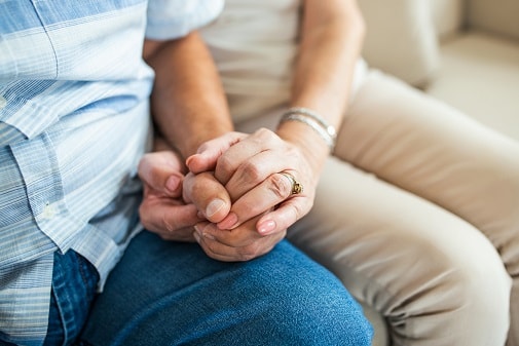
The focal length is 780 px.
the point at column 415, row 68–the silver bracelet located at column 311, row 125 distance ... 33cm
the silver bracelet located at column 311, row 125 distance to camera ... 82cm
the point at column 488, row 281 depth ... 75cm
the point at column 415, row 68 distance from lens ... 109cm
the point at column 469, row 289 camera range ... 74cm
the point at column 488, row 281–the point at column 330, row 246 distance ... 16cm
